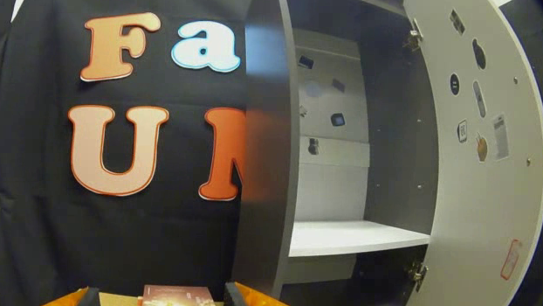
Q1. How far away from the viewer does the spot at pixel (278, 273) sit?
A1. 43.1 centimeters

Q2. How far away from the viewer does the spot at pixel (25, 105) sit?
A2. 63.2 centimeters

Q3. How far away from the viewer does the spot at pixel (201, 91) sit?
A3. 85.1 centimeters

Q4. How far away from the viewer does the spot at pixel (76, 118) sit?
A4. 70.4 centimeters

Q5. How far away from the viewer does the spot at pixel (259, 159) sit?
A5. 63.9 centimeters

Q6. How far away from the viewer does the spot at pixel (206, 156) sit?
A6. 83.1 centimeters

